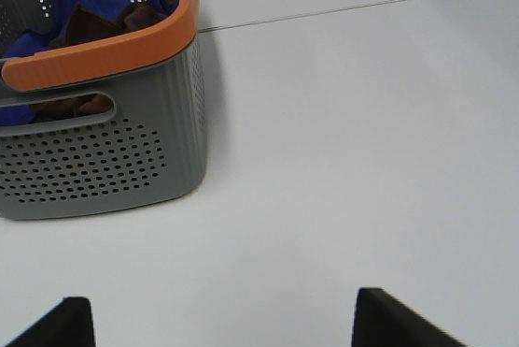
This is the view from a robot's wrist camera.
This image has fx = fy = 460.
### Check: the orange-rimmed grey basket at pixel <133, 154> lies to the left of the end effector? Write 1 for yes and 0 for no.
1

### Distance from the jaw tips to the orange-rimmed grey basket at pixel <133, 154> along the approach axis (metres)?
about 0.308 metres

